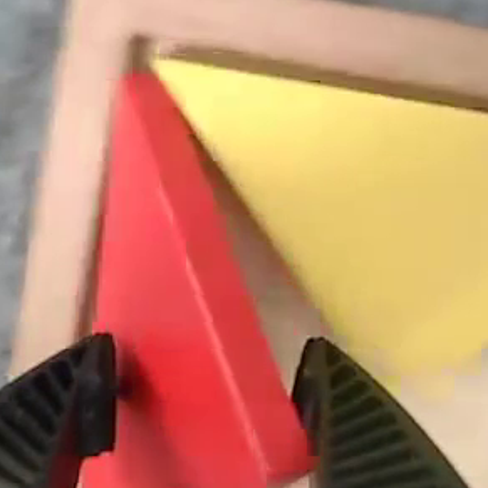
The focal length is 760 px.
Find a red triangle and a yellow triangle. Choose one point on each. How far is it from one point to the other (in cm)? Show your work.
Red triangle: pixel (210, 441), depth ≈ 11.1 cm
Yellow triangle: pixel (433, 225), depth ≈ 12.2 cm
Gap across the image ≈ 4.8 cm
Depth gap = 12.2 - 11.1 = 1.1 cm
Straight-line distance = sqrt(gap across the image^2 + depth gap^2) = sqrt(4.8^2 + 1.1^2) = 4.9 cm
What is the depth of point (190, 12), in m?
0.123
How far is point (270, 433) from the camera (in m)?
0.104
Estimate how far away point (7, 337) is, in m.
0.149
